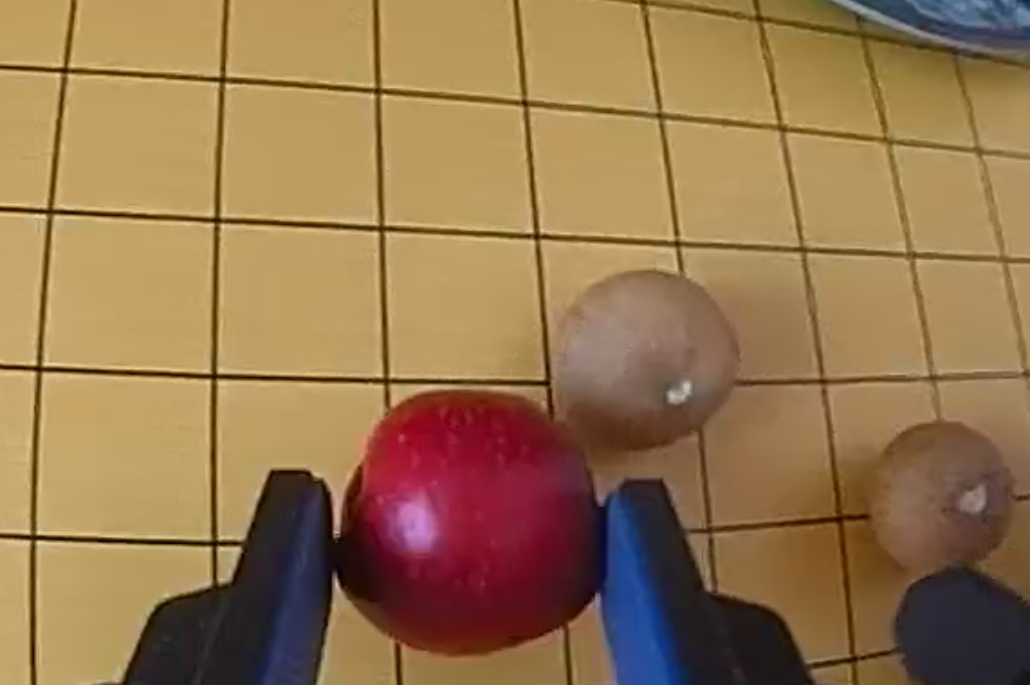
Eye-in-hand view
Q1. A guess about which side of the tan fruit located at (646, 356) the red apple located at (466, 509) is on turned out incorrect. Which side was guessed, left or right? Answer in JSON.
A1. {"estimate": "right"}

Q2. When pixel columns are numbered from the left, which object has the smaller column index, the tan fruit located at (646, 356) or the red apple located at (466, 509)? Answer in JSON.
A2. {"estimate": "the red apple"}

